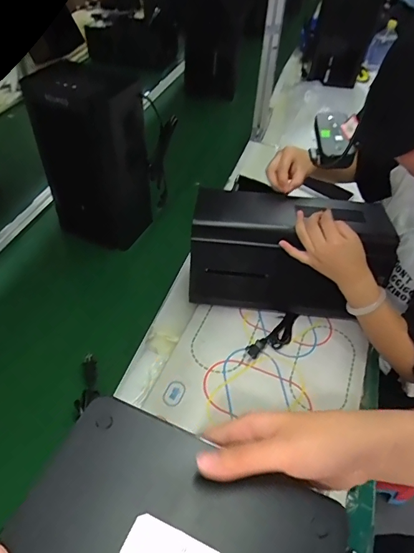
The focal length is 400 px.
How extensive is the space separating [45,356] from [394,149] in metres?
0.919

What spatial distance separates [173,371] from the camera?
707 millimetres

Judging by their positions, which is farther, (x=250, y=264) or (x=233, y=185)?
(x=233, y=185)

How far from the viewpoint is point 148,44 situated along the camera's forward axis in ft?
5.495

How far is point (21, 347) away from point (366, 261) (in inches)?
32.78

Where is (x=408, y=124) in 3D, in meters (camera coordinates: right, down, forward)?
(0.329, -0.249, 0.661)

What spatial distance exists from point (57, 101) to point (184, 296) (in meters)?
0.421

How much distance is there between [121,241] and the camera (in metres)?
0.932

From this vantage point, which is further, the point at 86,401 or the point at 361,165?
the point at 361,165

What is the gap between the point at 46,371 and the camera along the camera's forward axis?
1.023m

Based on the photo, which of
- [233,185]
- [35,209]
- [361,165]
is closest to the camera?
[361,165]

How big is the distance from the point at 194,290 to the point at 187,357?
0.127 meters

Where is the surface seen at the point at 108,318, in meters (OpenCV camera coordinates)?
(-0.252, 0.108, 1.031)

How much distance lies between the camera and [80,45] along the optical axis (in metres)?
1.659

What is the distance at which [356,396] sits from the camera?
70.3 cm

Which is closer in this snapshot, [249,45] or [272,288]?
[272,288]

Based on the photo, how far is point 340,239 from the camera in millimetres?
640

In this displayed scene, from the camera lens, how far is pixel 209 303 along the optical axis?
792 mm

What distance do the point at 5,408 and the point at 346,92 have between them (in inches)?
58.99

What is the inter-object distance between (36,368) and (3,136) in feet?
2.845

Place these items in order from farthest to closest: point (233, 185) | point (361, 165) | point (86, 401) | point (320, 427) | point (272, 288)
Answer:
point (233, 185) → point (361, 165) → point (272, 288) → point (86, 401) → point (320, 427)

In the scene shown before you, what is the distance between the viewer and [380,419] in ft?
0.943

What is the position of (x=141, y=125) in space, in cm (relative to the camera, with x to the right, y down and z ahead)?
(-13.8, -31.8, 85.0)
